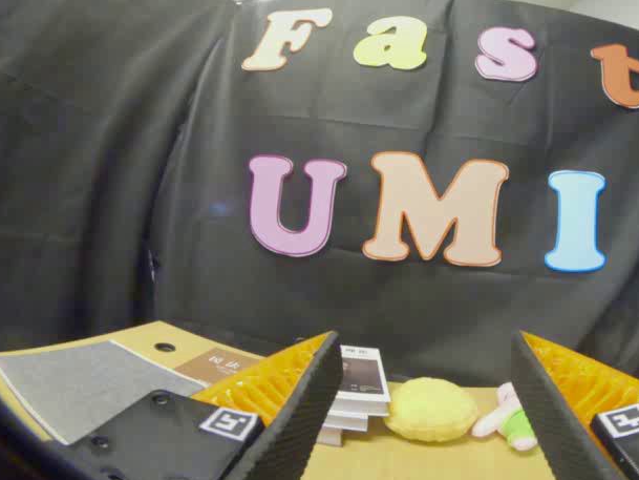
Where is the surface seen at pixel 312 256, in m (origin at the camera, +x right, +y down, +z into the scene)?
(-0.023, 0.055, 0.990)

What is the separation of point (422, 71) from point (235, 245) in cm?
84.8

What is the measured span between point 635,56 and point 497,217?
965mm

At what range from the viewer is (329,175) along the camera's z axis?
0.977 m

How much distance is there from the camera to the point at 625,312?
0.676 meters

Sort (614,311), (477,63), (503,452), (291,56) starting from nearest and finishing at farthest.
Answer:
(503,452)
(614,311)
(477,63)
(291,56)

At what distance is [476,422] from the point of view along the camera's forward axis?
1.630ft

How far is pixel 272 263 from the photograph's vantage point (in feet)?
3.380

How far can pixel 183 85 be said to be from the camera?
1.060m

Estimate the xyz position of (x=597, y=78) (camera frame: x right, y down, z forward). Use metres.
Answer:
(0.871, -0.615, 0.730)

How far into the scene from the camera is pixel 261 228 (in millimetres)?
1045

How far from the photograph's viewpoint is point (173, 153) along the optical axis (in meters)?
1.116

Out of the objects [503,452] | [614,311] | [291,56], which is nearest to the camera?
[503,452]

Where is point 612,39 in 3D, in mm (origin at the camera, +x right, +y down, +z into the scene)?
(1013, -865, 707)

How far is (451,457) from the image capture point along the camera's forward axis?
43.8 cm

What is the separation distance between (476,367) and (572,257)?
0.434 meters

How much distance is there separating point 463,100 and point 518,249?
532 millimetres

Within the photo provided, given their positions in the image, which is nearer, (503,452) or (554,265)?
(503,452)

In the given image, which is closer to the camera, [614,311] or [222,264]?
[614,311]

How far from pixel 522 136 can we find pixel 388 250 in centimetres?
54.2

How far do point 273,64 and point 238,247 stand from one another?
0.711m

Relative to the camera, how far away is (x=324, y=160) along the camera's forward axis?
3.241 ft

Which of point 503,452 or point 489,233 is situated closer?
point 503,452
